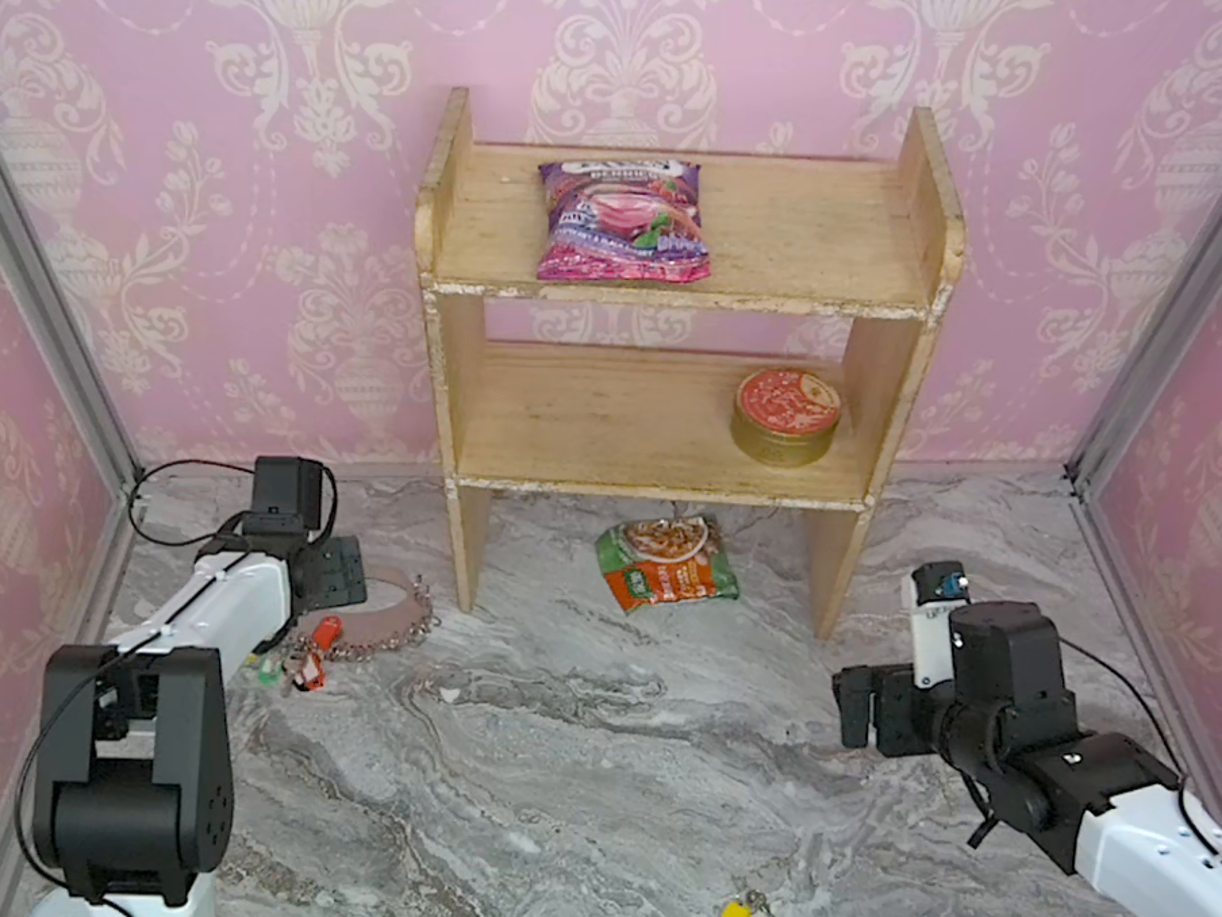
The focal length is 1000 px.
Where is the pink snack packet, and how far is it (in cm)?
(619, 221), 76.9 cm
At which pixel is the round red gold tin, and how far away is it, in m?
(780, 418), 0.929 m
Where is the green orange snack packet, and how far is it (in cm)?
(645, 560), 112.8 cm
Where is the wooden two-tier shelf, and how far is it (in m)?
(842, 268), 0.781 m
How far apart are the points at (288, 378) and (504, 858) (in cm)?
61.0
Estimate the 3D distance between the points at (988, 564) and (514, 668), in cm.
55.8
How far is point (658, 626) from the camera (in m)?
1.086
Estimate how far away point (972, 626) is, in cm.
65.4
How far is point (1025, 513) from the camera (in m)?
1.204
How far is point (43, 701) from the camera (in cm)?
55.1
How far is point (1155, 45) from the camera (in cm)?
87.2
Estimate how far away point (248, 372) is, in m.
1.168
